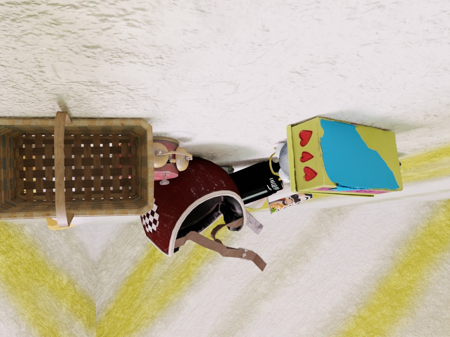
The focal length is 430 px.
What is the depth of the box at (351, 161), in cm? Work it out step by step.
Endpoints: (288, 153), (398, 159)
True size ~ 19.7 cm
Size in pixels = sqrt((398 - 288)**2 + (159 - 153)**2) = 110 px
Distance from the camera = focal length * true size / size in pixels = 430 * 19.7 / 110 = 77.0 cm
